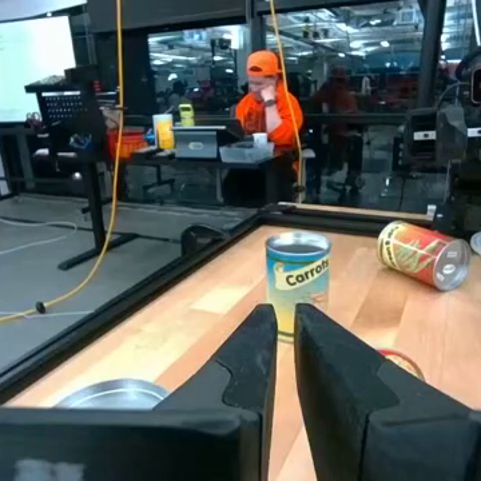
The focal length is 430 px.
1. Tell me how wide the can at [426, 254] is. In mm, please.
Probably around 67 millimeters.
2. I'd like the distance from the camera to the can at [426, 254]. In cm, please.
That's 54.6 centimeters.
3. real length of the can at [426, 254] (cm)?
around 11.8 centimeters
